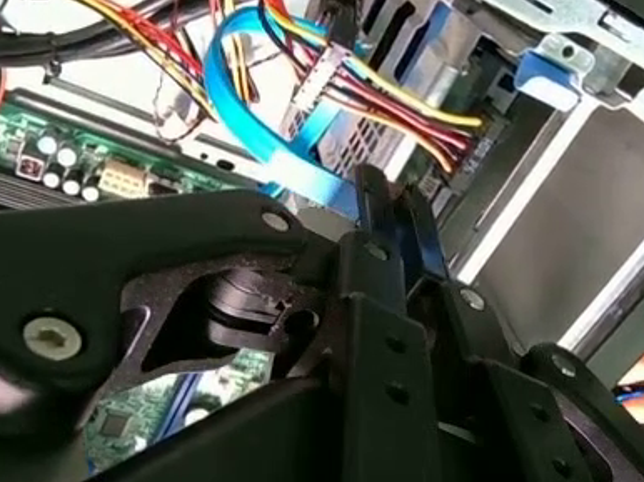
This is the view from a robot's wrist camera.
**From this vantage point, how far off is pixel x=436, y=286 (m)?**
0.130

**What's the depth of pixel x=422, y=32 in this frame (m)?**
0.215

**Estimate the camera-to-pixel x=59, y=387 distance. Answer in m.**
0.067

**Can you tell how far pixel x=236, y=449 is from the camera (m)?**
0.075

